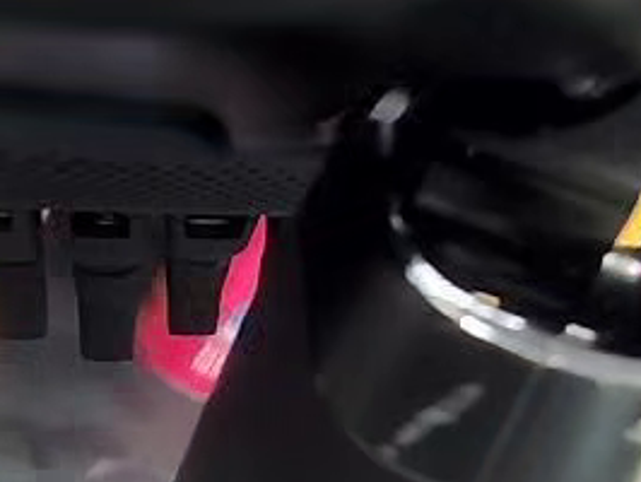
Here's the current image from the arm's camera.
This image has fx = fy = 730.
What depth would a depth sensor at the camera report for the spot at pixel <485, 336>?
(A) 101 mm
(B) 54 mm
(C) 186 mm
B
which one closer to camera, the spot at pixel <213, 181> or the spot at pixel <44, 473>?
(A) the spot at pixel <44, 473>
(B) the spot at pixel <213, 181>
B
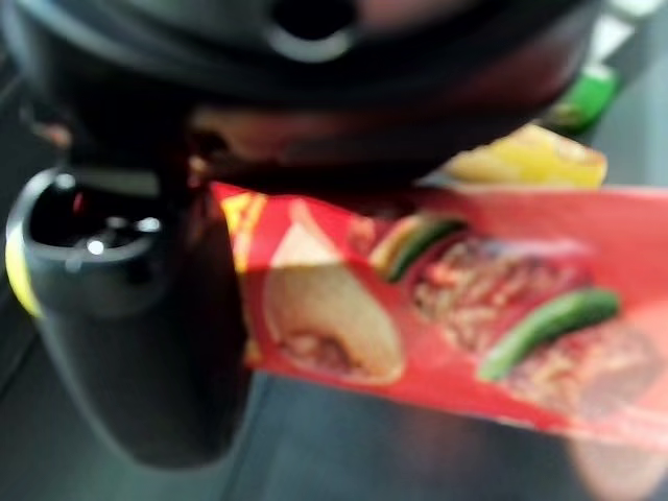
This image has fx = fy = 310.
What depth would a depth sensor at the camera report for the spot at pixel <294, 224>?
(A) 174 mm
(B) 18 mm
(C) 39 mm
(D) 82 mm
D
